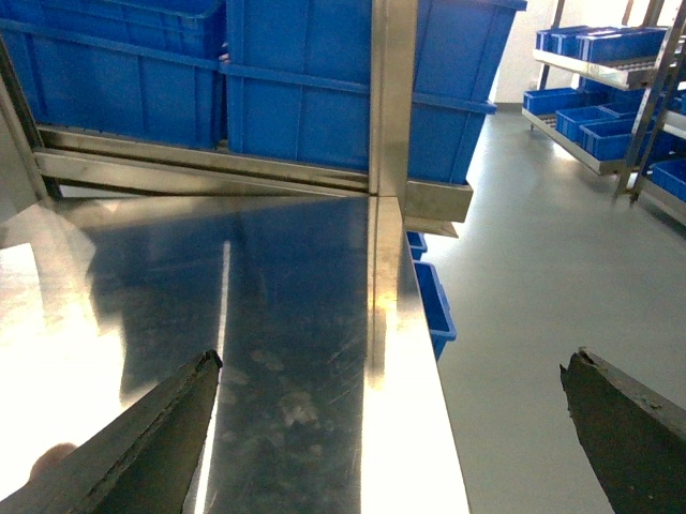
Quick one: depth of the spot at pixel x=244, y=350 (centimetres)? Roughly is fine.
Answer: 41
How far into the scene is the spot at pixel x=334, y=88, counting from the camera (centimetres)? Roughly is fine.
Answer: 72
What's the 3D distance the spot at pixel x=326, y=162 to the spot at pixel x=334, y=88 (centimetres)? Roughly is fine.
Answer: 13
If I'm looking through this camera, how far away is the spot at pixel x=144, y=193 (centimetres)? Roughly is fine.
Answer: 76
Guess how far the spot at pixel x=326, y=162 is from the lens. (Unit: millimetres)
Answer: 795
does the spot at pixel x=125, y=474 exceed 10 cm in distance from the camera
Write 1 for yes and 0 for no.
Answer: 0
